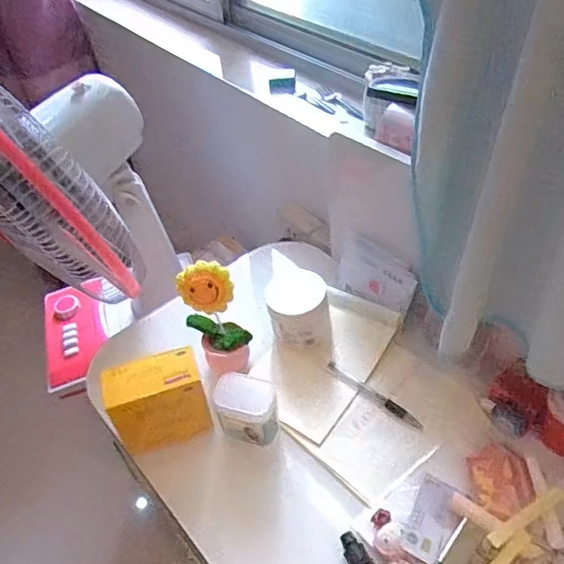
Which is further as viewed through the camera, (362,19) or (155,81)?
(155,81)

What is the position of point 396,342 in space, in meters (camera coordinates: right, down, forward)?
(0.145, 0.077, 0.687)

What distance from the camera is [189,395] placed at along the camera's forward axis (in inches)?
22.90

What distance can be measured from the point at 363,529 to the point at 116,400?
10.97 inches

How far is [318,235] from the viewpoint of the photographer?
87.2 centimetres

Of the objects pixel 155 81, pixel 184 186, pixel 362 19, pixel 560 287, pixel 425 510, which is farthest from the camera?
pixel 184 186

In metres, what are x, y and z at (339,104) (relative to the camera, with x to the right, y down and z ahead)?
(0.089, -0.275, 0.842)

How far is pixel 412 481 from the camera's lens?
0.565 meters

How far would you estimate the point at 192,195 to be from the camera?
1206 mm

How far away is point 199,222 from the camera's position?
1240mm

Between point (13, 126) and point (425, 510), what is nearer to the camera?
point (425, 510)

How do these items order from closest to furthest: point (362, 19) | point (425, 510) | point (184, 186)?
point (425, 510) → point (362, 19) → point (184, 186)

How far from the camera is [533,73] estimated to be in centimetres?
39.5

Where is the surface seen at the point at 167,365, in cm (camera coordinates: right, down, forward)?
(-12.3, 9.0, 58.2)

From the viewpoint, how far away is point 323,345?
2.240 ft

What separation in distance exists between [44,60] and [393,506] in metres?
1.338

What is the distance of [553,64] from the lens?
1.270 ft

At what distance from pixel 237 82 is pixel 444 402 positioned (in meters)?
0.803

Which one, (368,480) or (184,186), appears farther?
(184,186)

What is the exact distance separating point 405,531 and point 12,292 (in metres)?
0.714

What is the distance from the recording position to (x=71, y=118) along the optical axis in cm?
71.4

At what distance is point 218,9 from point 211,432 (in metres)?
0.847

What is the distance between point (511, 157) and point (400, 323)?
306 millimetres
